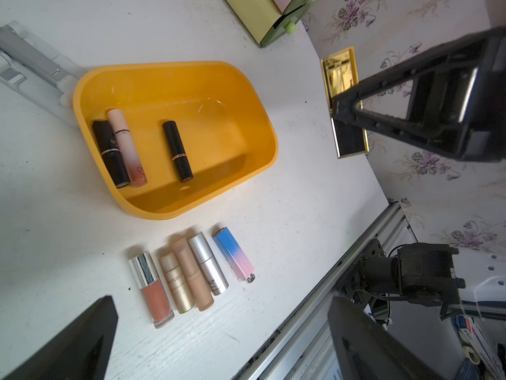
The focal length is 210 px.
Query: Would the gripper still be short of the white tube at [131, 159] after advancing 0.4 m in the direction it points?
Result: no
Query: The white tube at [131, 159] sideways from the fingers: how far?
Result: Should be 0.117 m to the left.
